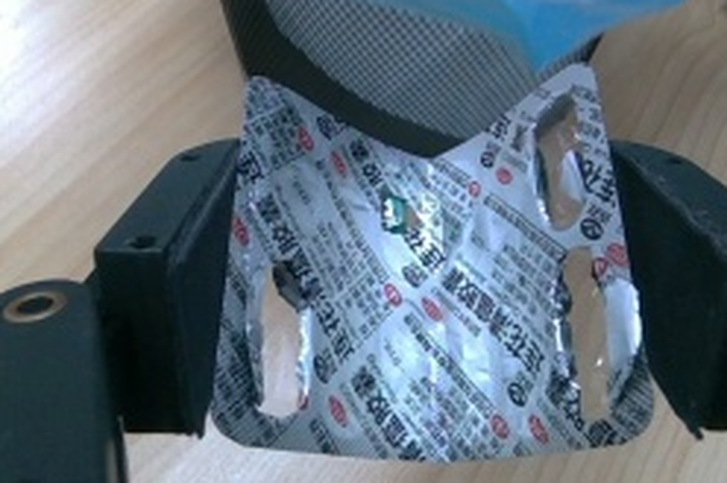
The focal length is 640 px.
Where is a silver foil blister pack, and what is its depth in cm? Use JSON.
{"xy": [441, 261], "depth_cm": 10.3}
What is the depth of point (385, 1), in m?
0.179
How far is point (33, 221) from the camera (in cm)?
28.3
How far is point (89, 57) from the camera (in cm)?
33.7
